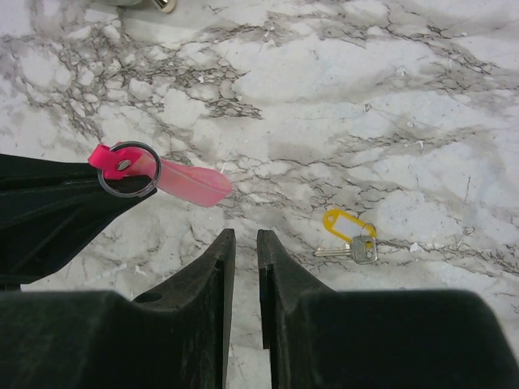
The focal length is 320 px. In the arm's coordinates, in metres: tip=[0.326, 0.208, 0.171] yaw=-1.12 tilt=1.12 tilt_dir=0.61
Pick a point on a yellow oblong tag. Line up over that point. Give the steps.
Yellow oblong tag: at (345, 226)
Going straight down, the gripper lands at: (305, 249)
Offset right in the image ≈ 0.037 m
Offset up in the image ≈ 0.020 m
Image right, in the arm's axes = (cos(yaw), sin(yaw)) = (cos(-1.12), sin(-1.12)) = (0.436, -0.900)
Image up, in the arm's axes = (-sin(yaw), cos(yaw)) = (0.900, 0.436)
Move = offset right × image right + offset up × image up = 0.037 × (0.436, -0.900) + 0.020 × (0.900, 0.436) = (0.034, -0.025) m
Target = tip + move = (0.326, 0.208) + (0.034, -0.025) = (0.360, 0.183) m
Length of the move = √(0.034² + (-0.025)²) = 0.042 m
Lined up already (within 0.02 m)? 0.042 ≥ 0.02, so no
